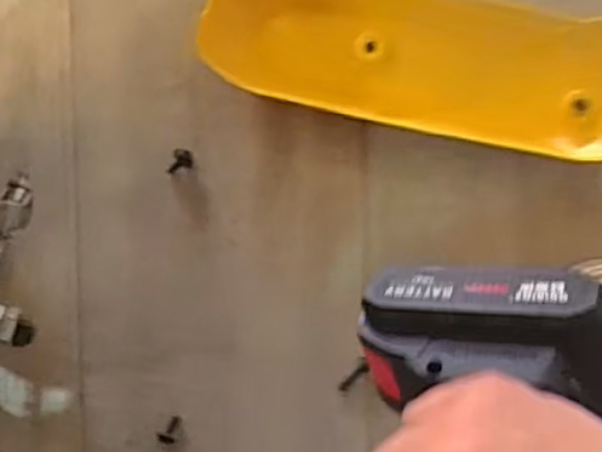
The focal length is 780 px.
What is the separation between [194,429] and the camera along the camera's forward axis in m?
0.545

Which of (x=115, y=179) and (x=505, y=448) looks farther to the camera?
(x=115, y=179)

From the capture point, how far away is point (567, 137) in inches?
19.22

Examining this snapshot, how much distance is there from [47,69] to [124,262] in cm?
14.3

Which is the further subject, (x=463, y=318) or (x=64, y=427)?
(x=64, y=427)

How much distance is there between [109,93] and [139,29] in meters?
0.049

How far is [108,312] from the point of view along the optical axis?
1.816 ft

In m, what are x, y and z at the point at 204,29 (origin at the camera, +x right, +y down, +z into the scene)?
(-0.061, -0.125, 0.506)

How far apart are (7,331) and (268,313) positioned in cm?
19.0

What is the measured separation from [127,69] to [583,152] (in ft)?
1.010

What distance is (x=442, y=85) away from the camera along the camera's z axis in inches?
19.68

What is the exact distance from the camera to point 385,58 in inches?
19.75

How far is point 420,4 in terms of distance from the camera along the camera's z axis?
48.9cm

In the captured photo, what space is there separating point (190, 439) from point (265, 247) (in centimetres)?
14.3

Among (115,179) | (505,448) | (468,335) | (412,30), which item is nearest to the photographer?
(505,448)

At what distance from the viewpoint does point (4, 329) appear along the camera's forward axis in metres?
0.382

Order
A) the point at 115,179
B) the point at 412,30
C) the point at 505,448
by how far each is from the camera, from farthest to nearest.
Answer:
the point at 115,179
the point at 412,30
the point at 505,448

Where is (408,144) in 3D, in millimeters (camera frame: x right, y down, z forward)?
(71, -53, 513)

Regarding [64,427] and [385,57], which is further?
[64,427]

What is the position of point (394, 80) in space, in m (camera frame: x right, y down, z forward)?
(0.060, -0.094, 0.504)

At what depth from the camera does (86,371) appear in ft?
1.831

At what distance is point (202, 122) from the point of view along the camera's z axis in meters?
0.533

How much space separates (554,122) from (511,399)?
0.275 meters
